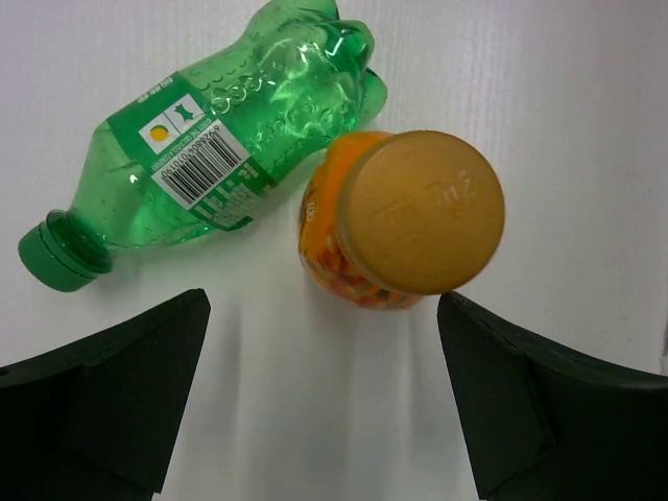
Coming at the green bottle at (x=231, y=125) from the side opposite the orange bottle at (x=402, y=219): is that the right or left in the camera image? left
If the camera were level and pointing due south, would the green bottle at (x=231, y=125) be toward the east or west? east
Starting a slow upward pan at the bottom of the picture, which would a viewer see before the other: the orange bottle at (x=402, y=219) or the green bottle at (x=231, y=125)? the orange bottle
